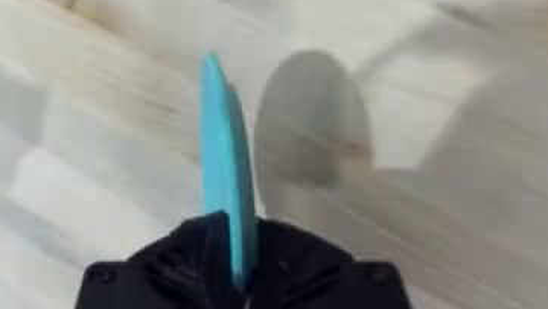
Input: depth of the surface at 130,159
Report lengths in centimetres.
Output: 35.1 centimetres from the camera.
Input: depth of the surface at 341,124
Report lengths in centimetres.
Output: 31.1 centimetres from the camera.
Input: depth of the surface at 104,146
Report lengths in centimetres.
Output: 35.5 centimetres from the camera.
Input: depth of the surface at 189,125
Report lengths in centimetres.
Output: 33.5 centimetres from the camera.
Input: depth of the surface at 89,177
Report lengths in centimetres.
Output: 36.2 centimetres from the camera.
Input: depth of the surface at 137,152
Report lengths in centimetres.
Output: 34.9 centimetres from the camera.
